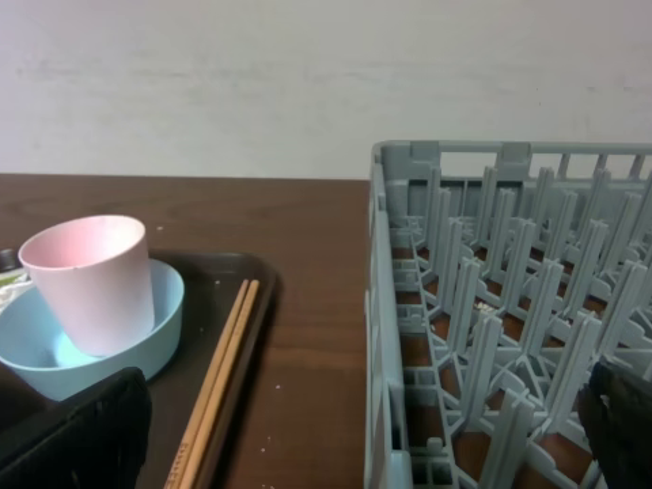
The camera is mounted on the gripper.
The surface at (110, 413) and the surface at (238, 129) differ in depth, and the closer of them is the surface at (110, 413).
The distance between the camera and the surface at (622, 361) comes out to 28.8cm.
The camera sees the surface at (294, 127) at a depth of 57.9cm.
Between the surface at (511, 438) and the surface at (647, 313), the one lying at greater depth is the surface at (647, 313).
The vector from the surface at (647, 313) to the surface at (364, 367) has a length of 23.4cm.
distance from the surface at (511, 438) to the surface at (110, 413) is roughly 17.8cm
